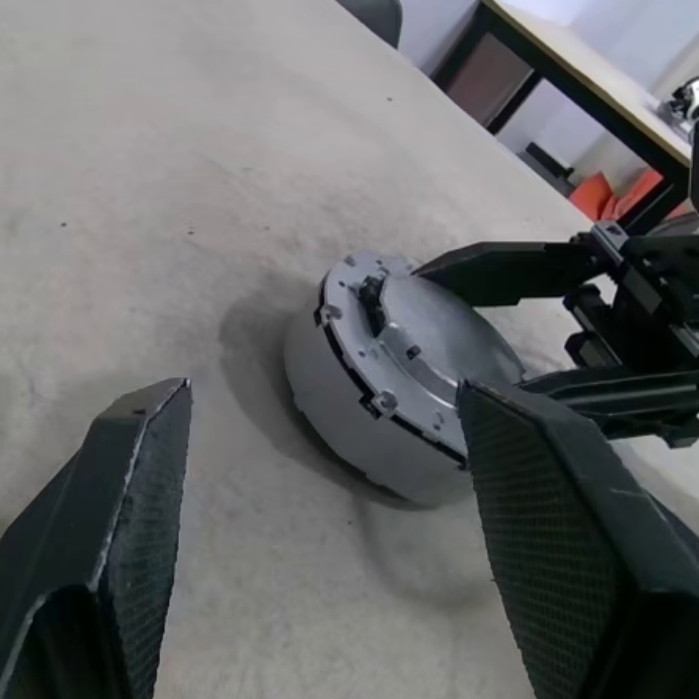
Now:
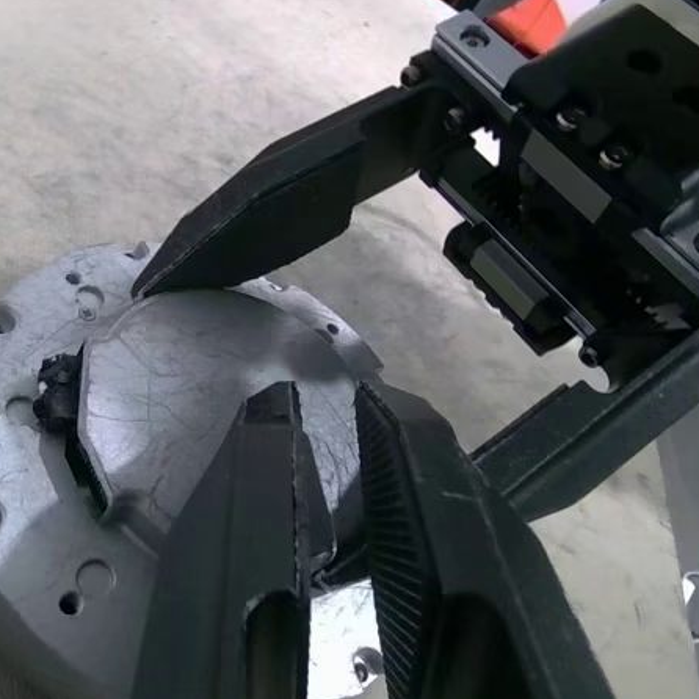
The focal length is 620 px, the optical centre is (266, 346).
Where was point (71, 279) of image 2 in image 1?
[366, 259]
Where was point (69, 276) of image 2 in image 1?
[365, 258]
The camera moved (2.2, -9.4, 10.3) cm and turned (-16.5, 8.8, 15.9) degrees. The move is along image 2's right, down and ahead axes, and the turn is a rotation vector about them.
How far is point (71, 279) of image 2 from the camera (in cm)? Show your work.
In image 1: (366, 259)
Lens distortion: small
Without the rotation = (366, 259) rotated by (16.5, -8.8, -15.9) degrees = (219, 54)
Shift in y = 54 − 279 = -225 px
Pixels from centre = 54 − 346 = -292 px
Depth = (focal length × move down − pixels from centre × move ahead) ÷ shift = (620 × (-9.4) − (-292) × 10.3) ÷ (-225) = (-5828 − (-3007.6)) ÷ (-225) = -2820.4 ÷ (-225) = 12.5 cm
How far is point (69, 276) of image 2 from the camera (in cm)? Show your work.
In image 1: (365, 258)
Lens distortion: small
Without the rotation = (365, 258) rotated by (16.5, -8.8, -15.9) degrees = (218, 53)
Shift in y = 53 − 276 = -223 px
Pixels from centre = 53 − 346 = -293 px
Depth = (focal length × move down − pixels from centre × move ahead) ÷ shift = (620 × (-9.4) − (-293) × 10.3) ÷ (-223) = (-5828 − (-3017.9)) ÷ (-223) = -2810.1 ÷ (-223) = 12.6 cm
